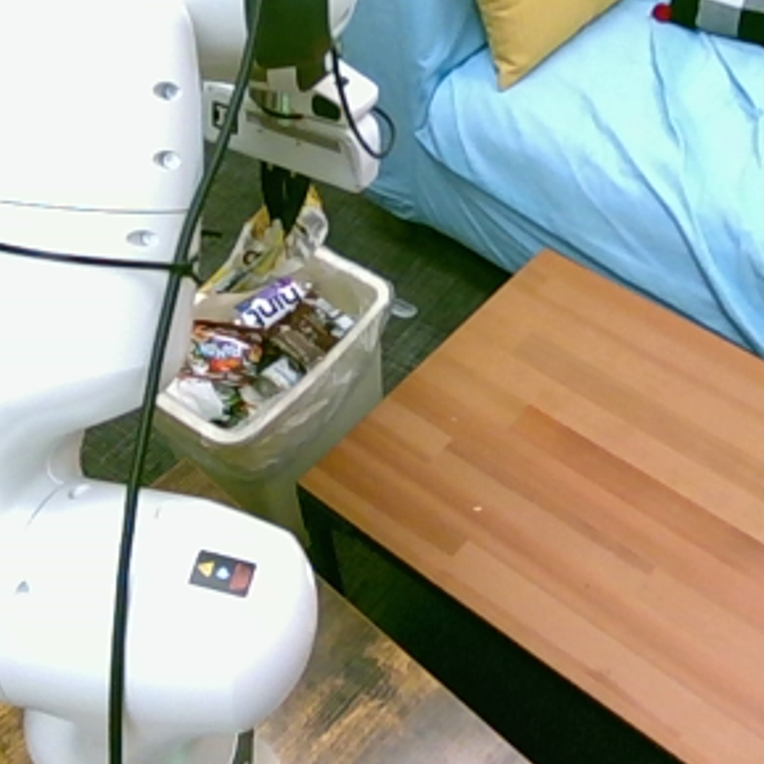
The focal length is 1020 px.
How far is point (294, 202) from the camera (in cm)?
111.6
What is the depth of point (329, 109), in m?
1.003
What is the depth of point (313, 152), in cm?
105.7
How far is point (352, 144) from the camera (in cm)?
102.3
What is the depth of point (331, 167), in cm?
105.8
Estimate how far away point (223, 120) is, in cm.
108.3
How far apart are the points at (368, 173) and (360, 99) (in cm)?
7.8
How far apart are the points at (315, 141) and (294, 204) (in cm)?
9.6
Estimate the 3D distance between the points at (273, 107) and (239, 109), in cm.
7.2
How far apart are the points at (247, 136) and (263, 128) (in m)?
0.025
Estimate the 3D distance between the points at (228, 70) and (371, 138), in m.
0.191
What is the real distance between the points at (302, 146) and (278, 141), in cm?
2.9
